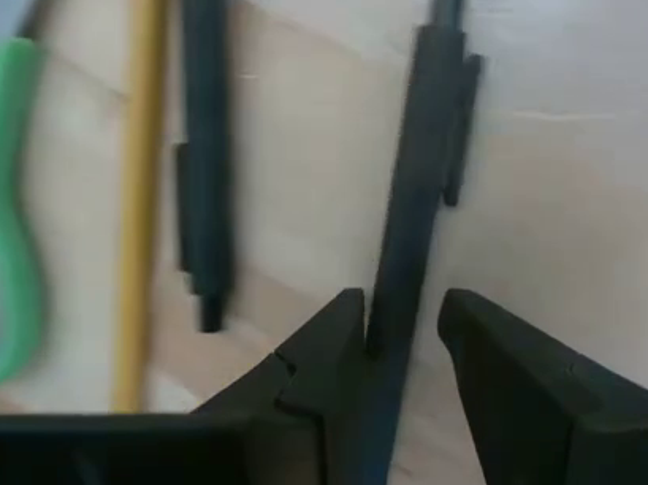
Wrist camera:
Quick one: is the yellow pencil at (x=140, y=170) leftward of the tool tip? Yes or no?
Yes.
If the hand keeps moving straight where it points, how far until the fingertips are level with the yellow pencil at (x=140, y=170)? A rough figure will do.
Roughly 0.02 m.
